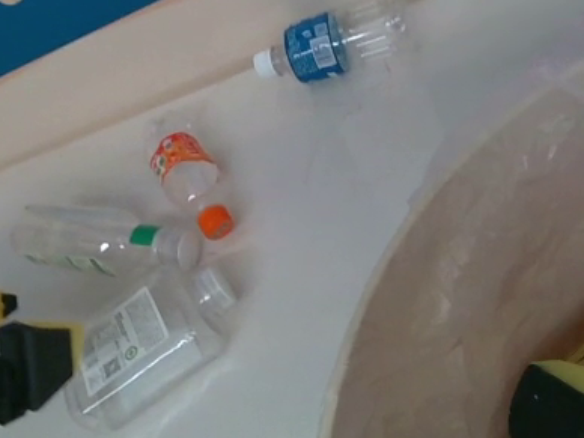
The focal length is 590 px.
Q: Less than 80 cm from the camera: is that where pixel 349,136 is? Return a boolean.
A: True
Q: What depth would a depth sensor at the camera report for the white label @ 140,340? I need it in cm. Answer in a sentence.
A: It's about 48.9 cm away.
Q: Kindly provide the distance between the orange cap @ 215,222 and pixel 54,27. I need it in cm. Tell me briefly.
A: Estimated: 28.6 cm.
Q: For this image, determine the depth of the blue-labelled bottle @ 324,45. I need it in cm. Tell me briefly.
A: 57.0 cm, roughly.
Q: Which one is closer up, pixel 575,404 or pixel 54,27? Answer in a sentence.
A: That's pixel 575,404.
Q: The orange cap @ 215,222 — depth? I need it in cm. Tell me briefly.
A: Approximately 54.2 cm.
